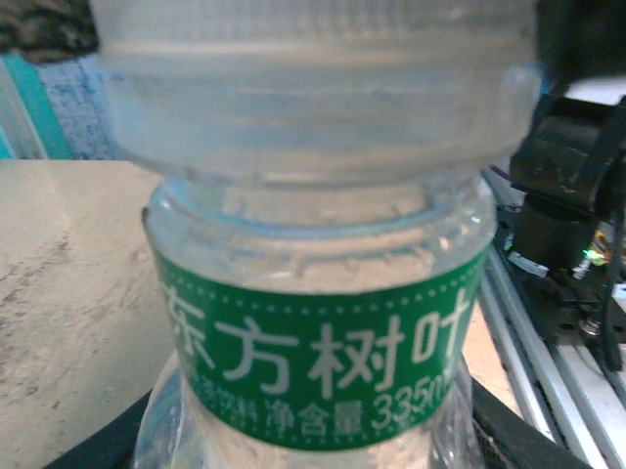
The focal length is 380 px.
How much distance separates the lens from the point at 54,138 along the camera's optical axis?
0.69 m

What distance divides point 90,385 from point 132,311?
0.242 feet

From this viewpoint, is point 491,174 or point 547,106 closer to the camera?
point 547,106

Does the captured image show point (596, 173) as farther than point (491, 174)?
No

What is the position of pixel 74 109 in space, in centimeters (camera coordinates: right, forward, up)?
(-41.5, 65.4, 21.6)

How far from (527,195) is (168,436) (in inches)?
13.73

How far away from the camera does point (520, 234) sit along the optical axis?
0.34 metres

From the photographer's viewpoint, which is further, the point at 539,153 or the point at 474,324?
the point at 474,324

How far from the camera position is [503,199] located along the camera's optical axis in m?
0.47

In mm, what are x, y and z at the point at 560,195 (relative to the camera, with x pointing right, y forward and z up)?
(185, 284, 29)

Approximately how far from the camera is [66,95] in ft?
2.10

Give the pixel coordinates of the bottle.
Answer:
(323, 294)

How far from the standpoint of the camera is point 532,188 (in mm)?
301

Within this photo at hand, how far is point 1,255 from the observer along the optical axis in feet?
1.33

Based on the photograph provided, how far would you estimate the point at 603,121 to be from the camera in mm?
261

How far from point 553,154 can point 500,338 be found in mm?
146

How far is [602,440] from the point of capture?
230mm

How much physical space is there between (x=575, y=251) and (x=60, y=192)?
619 mm
